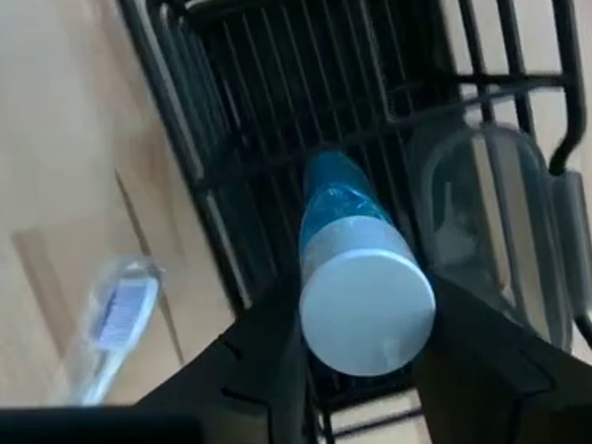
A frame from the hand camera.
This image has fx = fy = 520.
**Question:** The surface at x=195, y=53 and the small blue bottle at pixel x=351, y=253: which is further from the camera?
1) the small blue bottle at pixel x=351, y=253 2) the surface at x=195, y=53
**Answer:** 2)

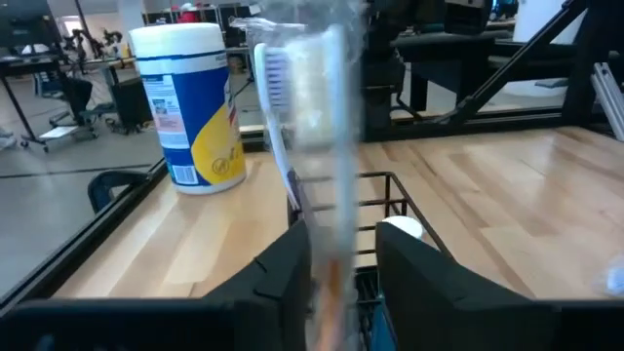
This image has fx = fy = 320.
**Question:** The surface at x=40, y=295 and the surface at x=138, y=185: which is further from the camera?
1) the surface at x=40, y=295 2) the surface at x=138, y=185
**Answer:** 2)

